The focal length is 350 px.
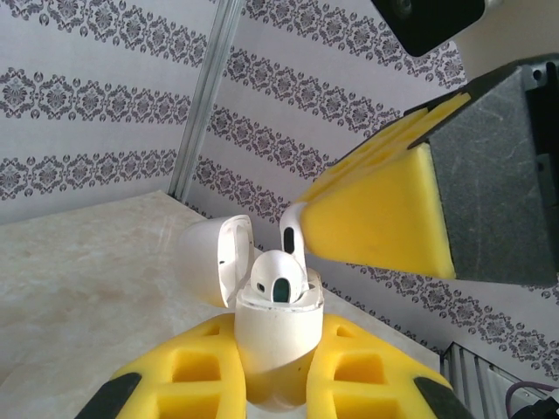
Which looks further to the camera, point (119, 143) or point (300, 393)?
point (119, 143)

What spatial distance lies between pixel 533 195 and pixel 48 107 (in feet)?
2.067

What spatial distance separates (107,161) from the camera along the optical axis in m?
0.681

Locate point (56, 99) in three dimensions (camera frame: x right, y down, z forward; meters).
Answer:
(-0.343, -0.179, 0.536)

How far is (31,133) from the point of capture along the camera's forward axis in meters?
0.527

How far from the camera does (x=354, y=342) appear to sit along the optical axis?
0.246 ft

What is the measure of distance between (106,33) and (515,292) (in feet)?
2.799

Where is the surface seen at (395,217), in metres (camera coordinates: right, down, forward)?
(0.031, 0.001, 0.088)

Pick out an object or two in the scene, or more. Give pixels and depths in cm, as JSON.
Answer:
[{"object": "white case", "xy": [278, 336], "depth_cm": 7.1}, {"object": "held bud", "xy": [293, 229], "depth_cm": 10.1}]

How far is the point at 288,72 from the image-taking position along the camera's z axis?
0.733 m

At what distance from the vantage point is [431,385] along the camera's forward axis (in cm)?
6.0

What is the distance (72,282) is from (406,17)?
1.687ft

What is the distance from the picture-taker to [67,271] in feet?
1.624

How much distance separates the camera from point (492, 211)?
3.45 inches

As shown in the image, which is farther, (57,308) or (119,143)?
(119,143)

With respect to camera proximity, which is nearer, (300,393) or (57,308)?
(300,393)

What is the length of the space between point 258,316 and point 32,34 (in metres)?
0.580

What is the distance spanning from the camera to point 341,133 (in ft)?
2.337
